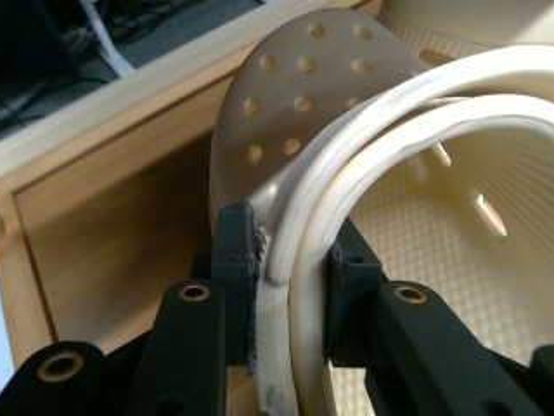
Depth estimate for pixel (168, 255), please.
about 19.9cm

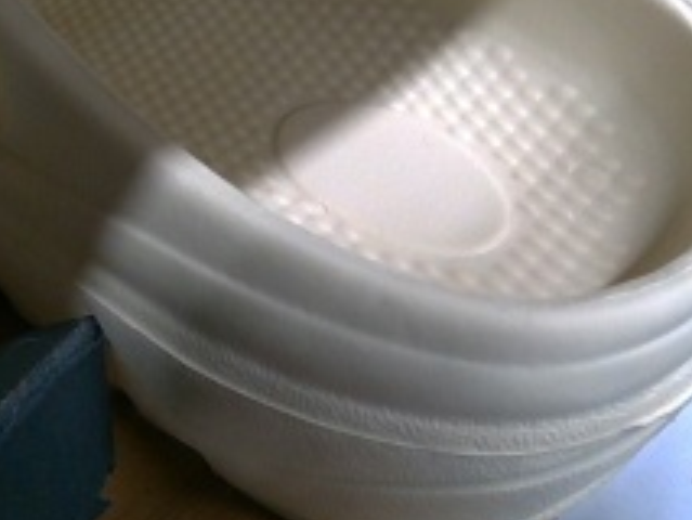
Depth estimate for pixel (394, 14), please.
about 15.1cm

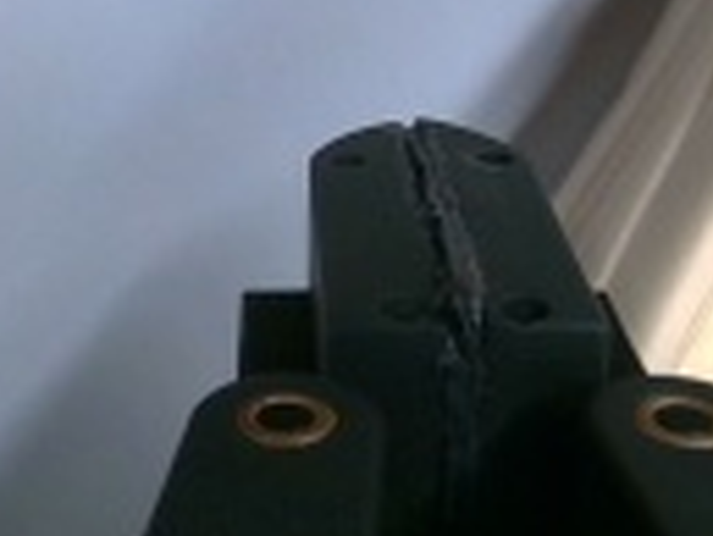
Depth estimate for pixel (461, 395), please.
about 8.1cm

